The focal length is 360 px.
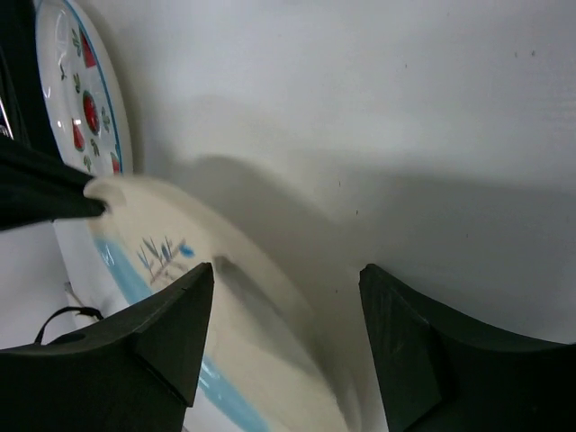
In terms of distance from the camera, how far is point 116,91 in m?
0.251

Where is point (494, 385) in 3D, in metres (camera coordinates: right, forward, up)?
(0.031, 0.054, -0.025)

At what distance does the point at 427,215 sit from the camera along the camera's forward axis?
11.7 centimetres

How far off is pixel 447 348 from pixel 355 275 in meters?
0.078

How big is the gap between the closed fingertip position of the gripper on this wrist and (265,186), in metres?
0.047

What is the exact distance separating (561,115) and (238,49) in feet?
0.426

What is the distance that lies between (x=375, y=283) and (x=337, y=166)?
47 mm

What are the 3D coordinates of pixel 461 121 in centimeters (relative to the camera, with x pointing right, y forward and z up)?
(4.8, 10.2, 2.9)

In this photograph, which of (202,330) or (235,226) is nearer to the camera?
(202,330)

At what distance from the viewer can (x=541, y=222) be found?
0.095 m

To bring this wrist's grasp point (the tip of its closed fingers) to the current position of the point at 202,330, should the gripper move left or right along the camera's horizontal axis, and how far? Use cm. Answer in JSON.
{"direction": "left", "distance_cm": 3.1}

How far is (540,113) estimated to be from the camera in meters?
0.088

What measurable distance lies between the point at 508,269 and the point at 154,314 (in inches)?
3.96

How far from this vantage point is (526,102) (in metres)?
0.090

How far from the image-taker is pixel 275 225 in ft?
0.578

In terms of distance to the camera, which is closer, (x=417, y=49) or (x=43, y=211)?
(x=417, y=49)

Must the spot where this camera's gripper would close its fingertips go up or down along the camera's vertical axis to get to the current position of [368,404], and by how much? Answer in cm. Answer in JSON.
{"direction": "down", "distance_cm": 6.5}

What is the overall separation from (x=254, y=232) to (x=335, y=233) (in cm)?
5.7

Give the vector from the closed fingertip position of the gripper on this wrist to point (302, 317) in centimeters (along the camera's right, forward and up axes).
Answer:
(0.7, 2.2, -2.5)

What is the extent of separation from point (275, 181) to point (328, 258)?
1.72 inches

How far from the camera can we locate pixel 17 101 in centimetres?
39.4

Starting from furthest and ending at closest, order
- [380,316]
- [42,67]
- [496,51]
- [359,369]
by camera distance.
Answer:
[42,67]
[359,369]
[380,316]
[496,51]

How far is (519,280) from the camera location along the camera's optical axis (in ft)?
0.337

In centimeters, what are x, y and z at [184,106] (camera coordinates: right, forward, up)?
(-6.6, 21.1, 6.8)

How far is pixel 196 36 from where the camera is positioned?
0.183 m

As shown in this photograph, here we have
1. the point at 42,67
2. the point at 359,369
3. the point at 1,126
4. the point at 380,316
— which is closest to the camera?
the point at 380,316
